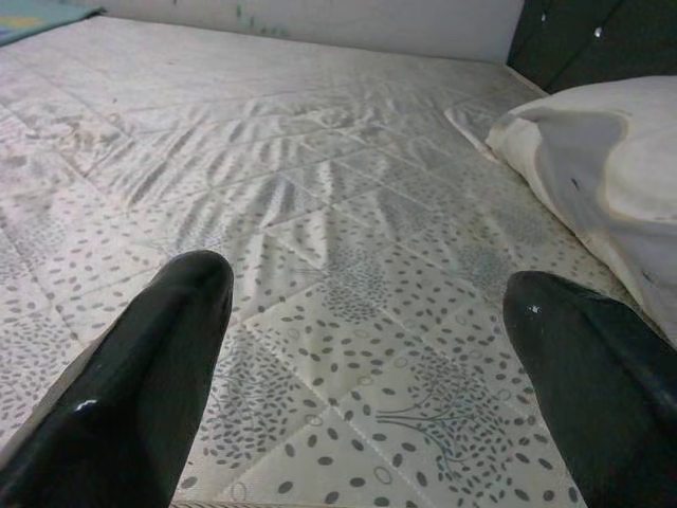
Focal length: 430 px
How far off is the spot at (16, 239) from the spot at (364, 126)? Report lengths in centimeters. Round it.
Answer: About 53 cm apart.
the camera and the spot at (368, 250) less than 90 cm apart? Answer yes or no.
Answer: yes
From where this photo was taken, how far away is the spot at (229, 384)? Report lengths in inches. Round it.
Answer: 11 in from the camera.
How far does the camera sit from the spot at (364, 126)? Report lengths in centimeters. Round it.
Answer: It's roughly 75 cm from the lens.
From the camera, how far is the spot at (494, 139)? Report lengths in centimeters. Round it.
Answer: 74 cm.
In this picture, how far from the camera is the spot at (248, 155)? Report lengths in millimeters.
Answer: The spot at (248, 155) sits about 593 mm away.
